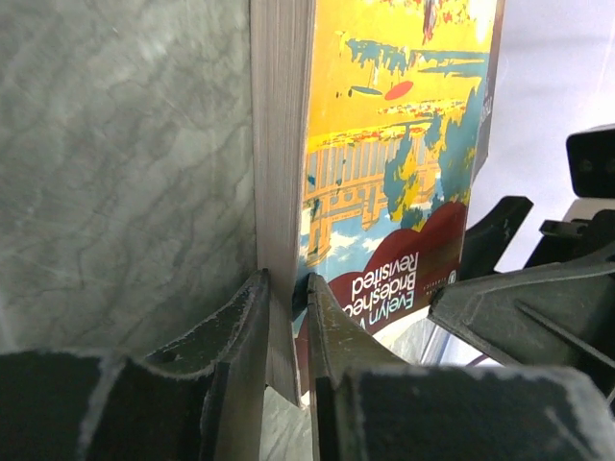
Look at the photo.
Question: What depth does the camera see pixel (x=65, y=34) at?
A: 0.056m B: 0.083m
Answer: B

Question: Determine the distance from pixel (x=154, y=182) to pixel (x=307, y=109).
A: 0.050m B: 0.034m
Answer: A

Question: Quick check: how far is pixel (x=93, y=32) from pixel (x=342, y=205)?
A: 0.151m B: 0.093m
Answer: B

Question: For this image, determine the depth of pixel (x=307, y=109).
A: 0.041m B: 0.126m C: 0.221m D: 0.072m
Answer: B

Question: What distance is there between pixel (x=65, y=34) and pixel (x=178, y=97)?
A: 0.114m B: 0.059m C: 0.031m
Answer: C

Question: Compute the depth difference, pixel (x=342, y=205) minus pixel (x=75, y=211).
A: 0.087m B: 0.060m
Answer: B

